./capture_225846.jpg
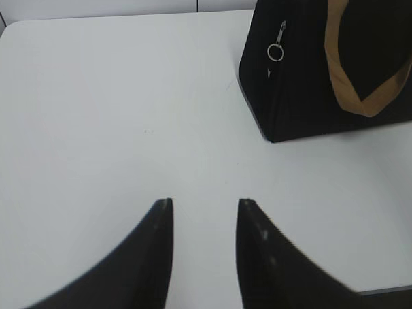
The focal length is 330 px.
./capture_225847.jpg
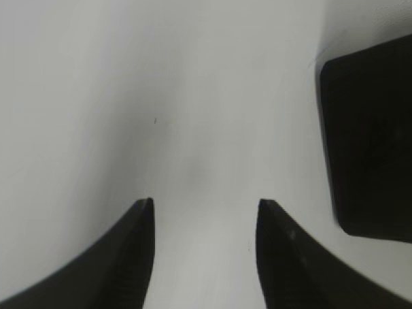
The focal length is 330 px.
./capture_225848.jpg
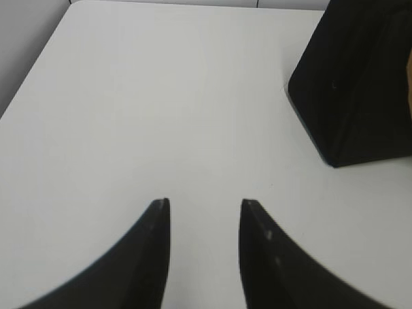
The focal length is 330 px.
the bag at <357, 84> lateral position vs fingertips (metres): right by 0.164
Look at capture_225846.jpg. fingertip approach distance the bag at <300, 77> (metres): 0.270
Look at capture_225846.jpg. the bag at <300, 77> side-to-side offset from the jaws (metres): right by 0.110
